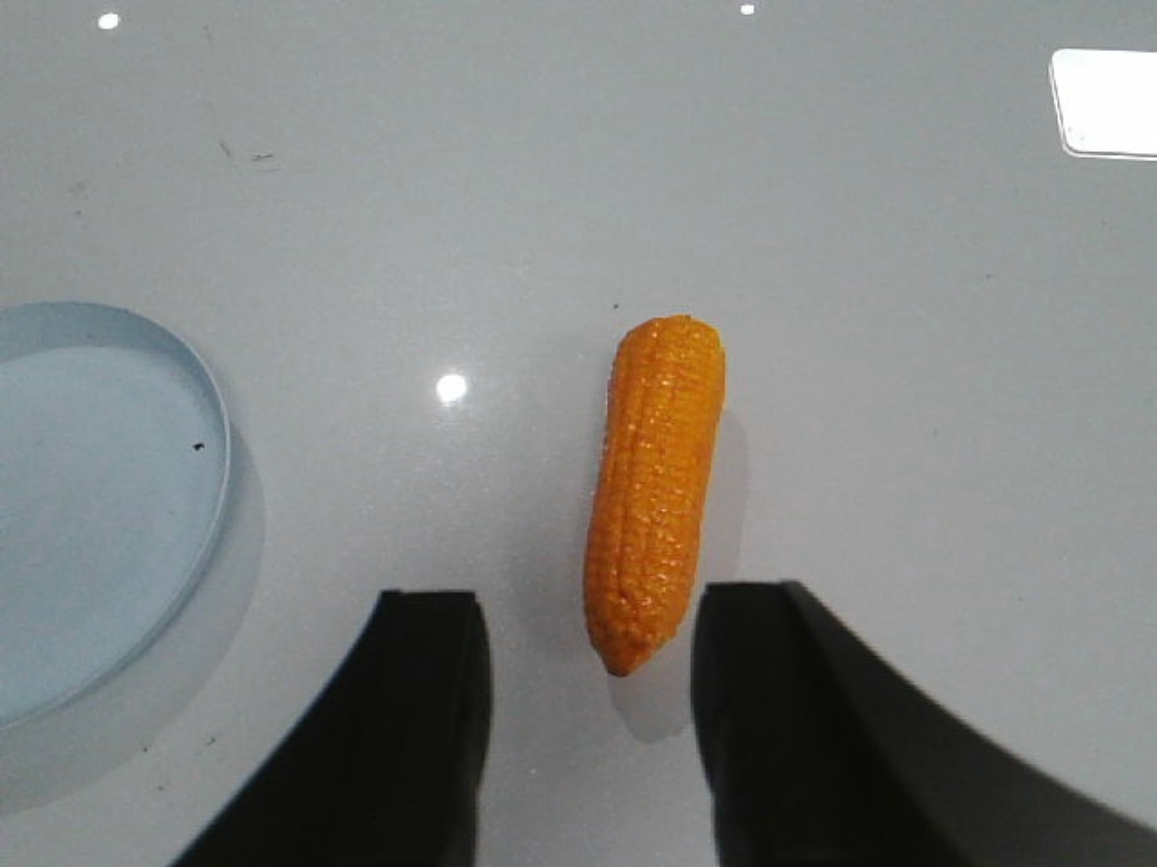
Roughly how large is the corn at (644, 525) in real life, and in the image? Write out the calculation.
Real span ≈ 13.3 cm
Opposite edges: (621, 674), (678, 317)
Apparent span = √((678 - 621)² + (674 - 317)²) = 362 px
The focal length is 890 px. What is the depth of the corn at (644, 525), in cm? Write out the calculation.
Distance from the camera = focal length · real span / apparent span = 890 · 13.3 / 362 = 32.7 cm
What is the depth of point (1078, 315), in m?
0.381
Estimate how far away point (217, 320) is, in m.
0.406
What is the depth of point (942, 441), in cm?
35.6
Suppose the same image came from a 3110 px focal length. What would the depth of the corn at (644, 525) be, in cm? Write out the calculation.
Distance from the camera = focal length · real span / apparent span = 3110 · 13.3 / 362 = 114.3 cm
